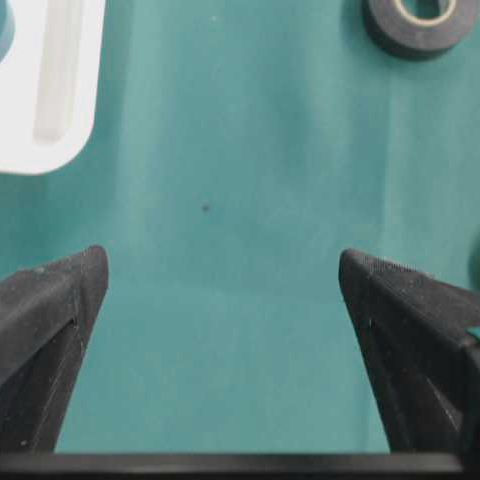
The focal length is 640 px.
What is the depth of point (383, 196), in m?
0.376
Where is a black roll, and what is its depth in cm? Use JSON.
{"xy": [410, 37], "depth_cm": 36.9}
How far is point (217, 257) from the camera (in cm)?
36.9
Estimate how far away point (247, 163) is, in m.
0.375
